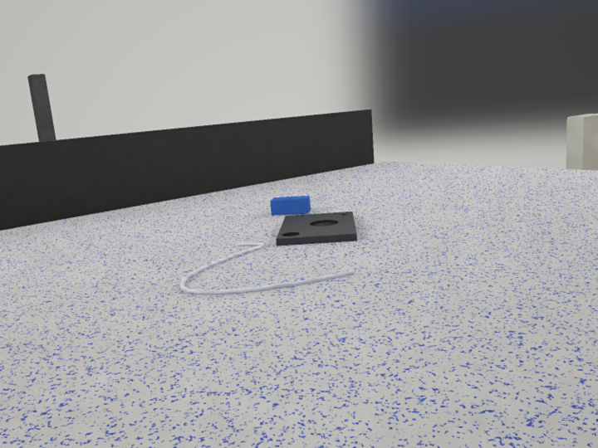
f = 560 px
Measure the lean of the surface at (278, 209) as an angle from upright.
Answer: approx. 0°
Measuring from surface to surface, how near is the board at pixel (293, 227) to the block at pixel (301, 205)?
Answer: approx. 4.9 cm
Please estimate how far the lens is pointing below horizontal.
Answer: approx. 12°
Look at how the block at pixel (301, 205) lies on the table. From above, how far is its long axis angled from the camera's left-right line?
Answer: approx. 7°
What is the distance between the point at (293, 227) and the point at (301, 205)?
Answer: approx. 13.3 cm
